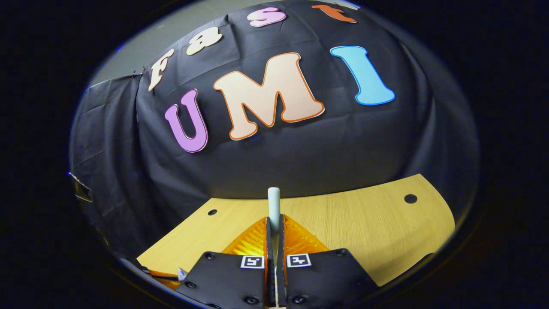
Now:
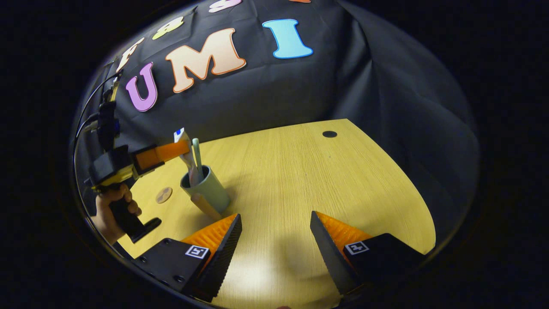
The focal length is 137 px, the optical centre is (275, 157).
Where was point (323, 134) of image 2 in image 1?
[404, 199]
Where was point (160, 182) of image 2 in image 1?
[215, 240]
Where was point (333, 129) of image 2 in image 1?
[412, 192]
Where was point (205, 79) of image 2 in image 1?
[273, 127]
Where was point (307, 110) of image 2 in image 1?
[386, 169]
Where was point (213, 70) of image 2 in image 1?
[283, 115]
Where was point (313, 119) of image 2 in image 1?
[389, 178]
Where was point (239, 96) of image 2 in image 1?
[316, 153]
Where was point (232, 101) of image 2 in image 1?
[308, 159]
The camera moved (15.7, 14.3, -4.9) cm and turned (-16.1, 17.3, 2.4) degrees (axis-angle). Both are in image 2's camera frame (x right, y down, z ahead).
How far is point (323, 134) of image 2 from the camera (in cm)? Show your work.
Match in image 1: (404, 199)
Lens distortion: too large to triangulate
Estimated depth: about 48.0 cm
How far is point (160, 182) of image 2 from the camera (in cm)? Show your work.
Match in image 1: (215, 240)
Lens distortion: too large to triangulate
Estimated depth: about 42.9 cm
